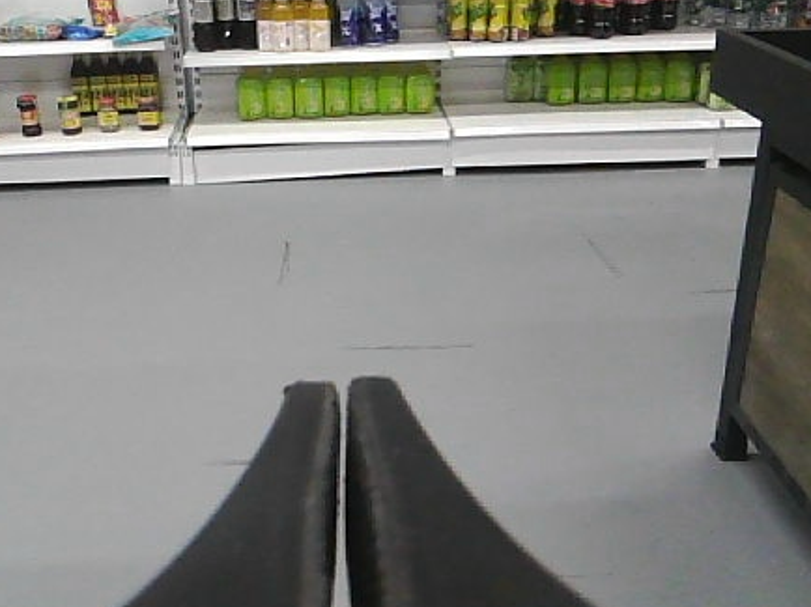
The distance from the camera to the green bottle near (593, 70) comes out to 322.5cm.
